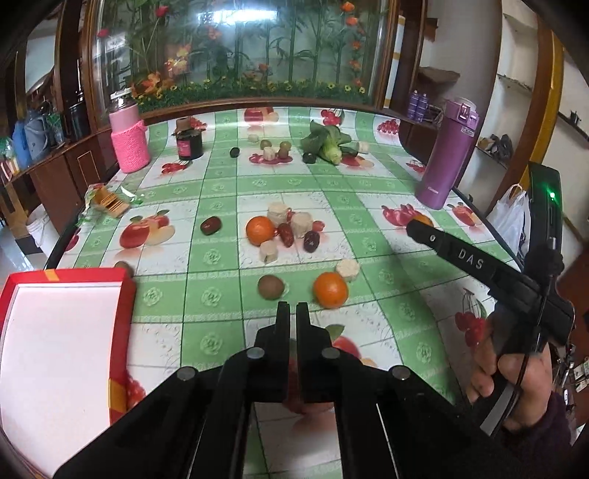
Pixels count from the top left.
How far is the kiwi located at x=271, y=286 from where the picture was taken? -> ~20.4 cm.
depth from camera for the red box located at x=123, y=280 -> ~17.6 cm.
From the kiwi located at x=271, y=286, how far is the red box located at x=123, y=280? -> ~14.8 cm.
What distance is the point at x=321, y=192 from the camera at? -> ~35.2 cm.
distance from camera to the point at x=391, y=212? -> ~33.8 cm.
